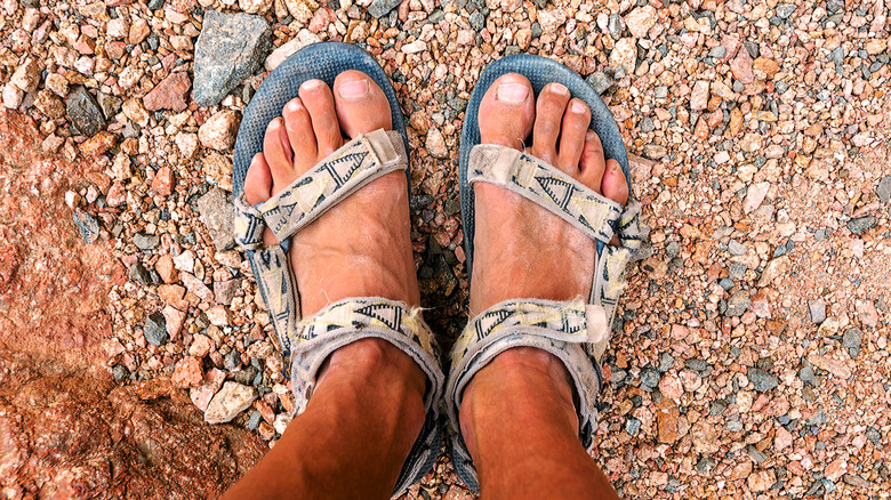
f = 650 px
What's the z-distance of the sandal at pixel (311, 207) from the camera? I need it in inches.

15.2

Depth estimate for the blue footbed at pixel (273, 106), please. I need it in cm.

39.6

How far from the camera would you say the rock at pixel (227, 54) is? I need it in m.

0.389

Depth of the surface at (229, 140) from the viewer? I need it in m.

0.398

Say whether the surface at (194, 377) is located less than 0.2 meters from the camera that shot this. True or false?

False.

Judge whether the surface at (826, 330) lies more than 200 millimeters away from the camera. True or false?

True.

